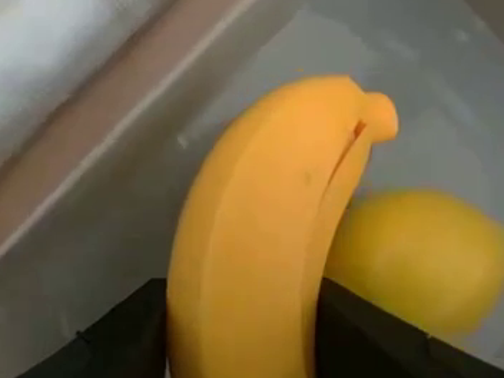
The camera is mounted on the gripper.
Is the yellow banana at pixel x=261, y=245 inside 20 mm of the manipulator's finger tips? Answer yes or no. no
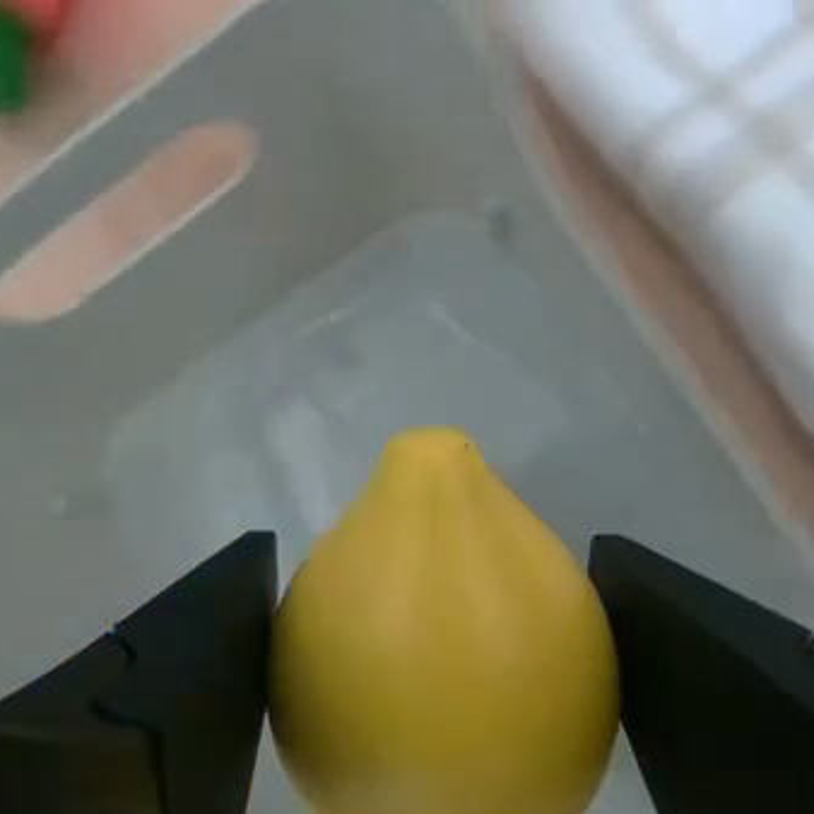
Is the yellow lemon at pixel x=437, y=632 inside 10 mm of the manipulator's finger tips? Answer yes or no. no
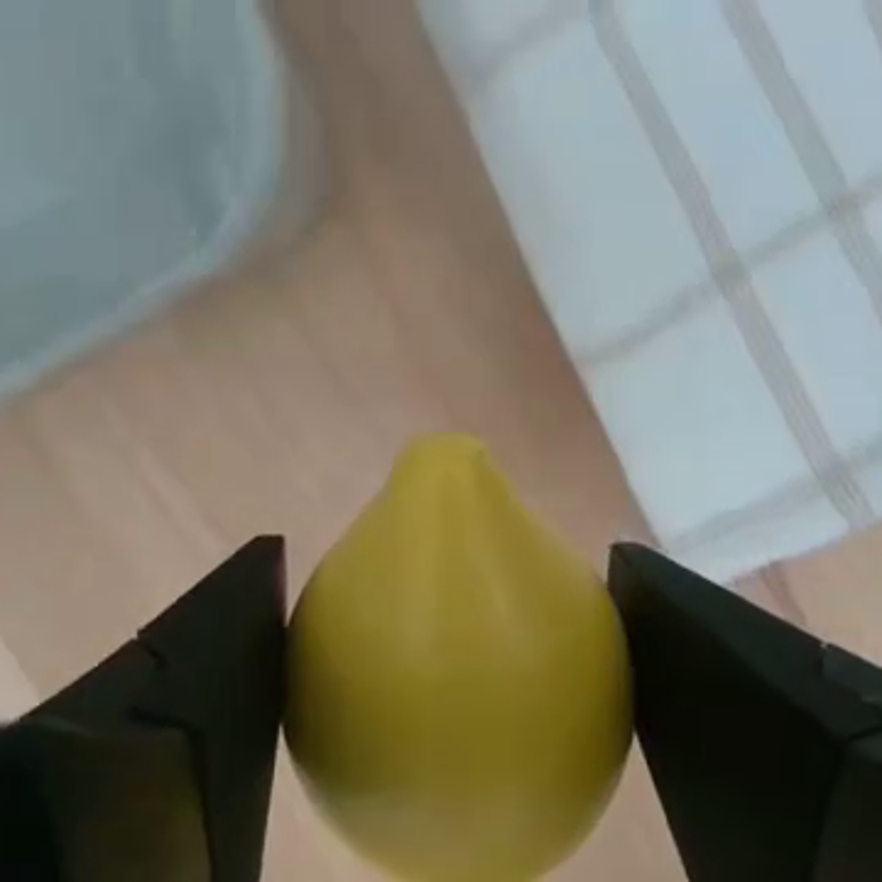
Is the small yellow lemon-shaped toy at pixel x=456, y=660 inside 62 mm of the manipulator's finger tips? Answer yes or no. yes
